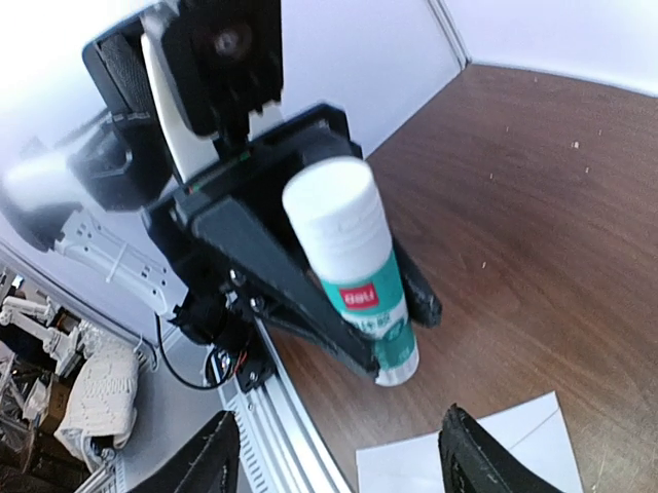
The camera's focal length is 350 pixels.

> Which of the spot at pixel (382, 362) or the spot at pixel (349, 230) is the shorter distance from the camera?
The spot at pixel (349, 230)
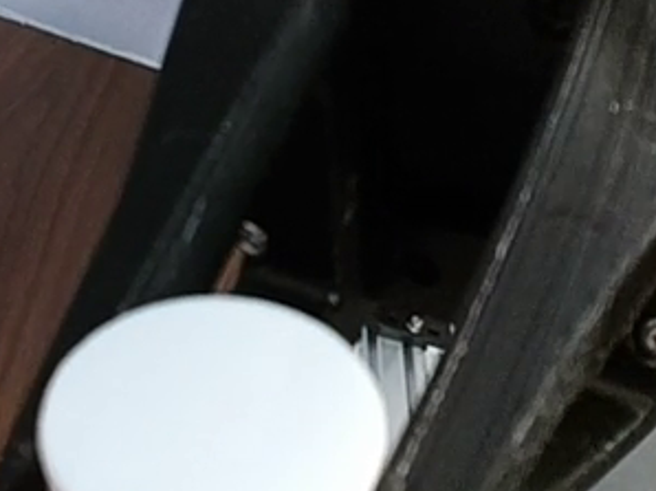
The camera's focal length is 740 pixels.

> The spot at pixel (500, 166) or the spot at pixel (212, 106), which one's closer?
The spot at pixel (212, 106)
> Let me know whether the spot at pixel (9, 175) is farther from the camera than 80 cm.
No
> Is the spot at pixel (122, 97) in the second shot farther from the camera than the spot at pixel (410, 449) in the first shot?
Yes
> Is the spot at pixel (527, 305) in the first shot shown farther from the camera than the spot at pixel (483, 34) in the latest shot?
Yes
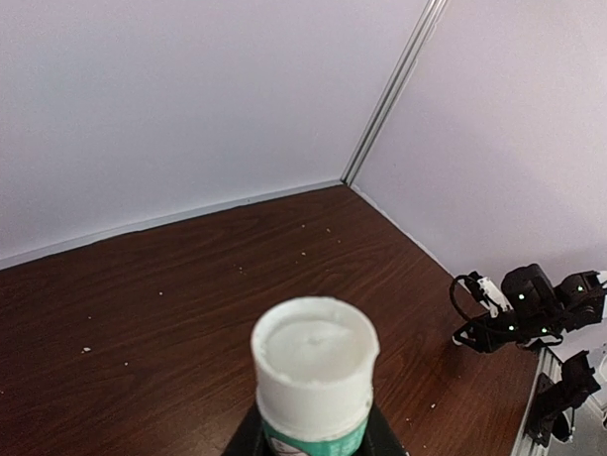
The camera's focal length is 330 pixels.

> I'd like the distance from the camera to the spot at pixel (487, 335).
48.1 cm
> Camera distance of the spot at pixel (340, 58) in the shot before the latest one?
9.3 cm
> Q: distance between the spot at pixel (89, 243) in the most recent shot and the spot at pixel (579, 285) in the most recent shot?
76.3 cm
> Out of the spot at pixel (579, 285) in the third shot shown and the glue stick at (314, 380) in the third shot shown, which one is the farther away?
The spot at pixel (579, 285) in the third shot shown
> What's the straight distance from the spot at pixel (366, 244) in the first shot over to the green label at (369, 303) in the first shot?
2.1 cm
